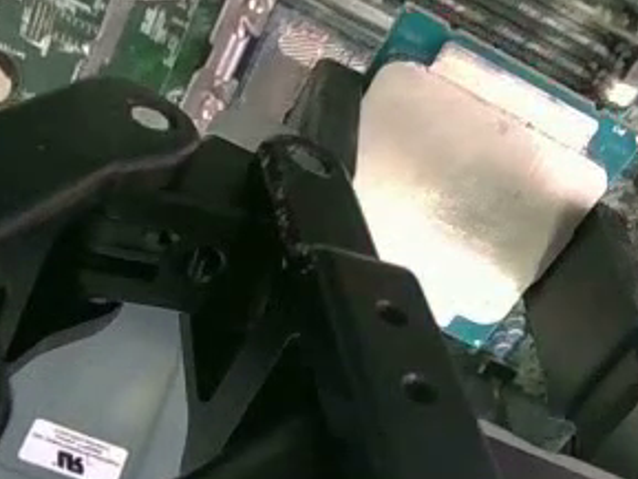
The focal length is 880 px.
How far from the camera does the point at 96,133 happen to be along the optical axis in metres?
0.099

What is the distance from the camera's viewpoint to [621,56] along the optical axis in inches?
11.19

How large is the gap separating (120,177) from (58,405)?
0.684 feet

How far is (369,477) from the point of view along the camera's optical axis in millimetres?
68

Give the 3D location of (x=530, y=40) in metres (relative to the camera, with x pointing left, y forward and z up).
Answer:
(-0.073, 0.295, 0.069)

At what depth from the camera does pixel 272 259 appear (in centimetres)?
9.9

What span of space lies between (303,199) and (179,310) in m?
0.020

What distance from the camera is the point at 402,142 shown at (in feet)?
0.447

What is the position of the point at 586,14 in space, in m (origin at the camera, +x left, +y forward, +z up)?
(-0.090, 0.286, 0.076)

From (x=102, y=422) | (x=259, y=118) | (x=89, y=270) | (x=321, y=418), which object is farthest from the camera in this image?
(x=259, y=118)

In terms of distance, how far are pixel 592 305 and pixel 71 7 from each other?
9.49 inches

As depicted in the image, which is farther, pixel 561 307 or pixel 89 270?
pixel 561 307

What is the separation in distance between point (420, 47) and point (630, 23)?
0.599ft

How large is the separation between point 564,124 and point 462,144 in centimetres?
1.7

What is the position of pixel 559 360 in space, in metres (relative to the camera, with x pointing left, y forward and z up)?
(-0.038, 0.136, -0.019)

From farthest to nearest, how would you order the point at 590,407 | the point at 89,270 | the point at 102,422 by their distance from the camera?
the point at 102,422, the point at 590,407, the point at 89,270

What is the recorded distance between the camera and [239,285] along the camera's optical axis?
0.356ft

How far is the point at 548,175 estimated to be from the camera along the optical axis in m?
0.138

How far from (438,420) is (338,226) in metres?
0.033

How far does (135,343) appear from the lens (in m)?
0.322

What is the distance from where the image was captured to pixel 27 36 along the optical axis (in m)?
0.322

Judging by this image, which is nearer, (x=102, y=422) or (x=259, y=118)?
(x=102, y=422)

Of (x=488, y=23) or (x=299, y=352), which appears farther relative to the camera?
(x=488, y=23)
